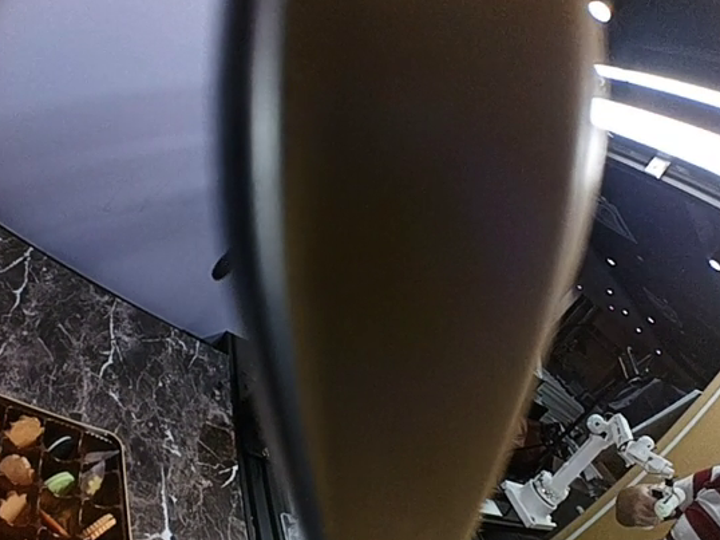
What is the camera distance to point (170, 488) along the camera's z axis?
486 mm

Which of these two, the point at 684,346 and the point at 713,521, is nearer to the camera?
the point at 713,521

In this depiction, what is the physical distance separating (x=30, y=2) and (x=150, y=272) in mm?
531

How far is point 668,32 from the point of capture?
2.156 m

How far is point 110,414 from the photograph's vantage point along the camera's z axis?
1.675ft

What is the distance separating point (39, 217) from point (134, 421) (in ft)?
1.398

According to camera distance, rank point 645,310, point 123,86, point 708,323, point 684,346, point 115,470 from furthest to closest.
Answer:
point 645,310 > point 684,346 > point 708,323 > point 123,86 > point 115,470

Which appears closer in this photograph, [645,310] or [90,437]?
[90,437]

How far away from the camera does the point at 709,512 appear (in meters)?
0.697

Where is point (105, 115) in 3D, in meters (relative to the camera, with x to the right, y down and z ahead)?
(-0.419, -0.250, 0.646)

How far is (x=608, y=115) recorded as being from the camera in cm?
68.6

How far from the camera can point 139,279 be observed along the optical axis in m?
0.785

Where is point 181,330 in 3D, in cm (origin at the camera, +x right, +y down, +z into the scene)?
(-33.7, 11.4, 81.8)

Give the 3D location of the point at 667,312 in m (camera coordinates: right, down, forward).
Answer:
(3.482, 0.497, 4.401)

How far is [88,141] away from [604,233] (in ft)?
17.680

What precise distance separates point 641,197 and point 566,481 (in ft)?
12.725

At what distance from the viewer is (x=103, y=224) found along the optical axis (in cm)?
72.3

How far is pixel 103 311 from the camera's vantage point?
658 mm

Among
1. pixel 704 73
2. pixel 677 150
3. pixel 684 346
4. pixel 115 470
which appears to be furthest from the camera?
pixel 684 346

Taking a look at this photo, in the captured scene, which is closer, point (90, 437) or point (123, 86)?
point (90, 437)

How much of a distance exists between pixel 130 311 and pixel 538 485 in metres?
1.020

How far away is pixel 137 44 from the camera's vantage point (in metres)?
0.612

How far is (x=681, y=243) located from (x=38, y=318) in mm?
4737
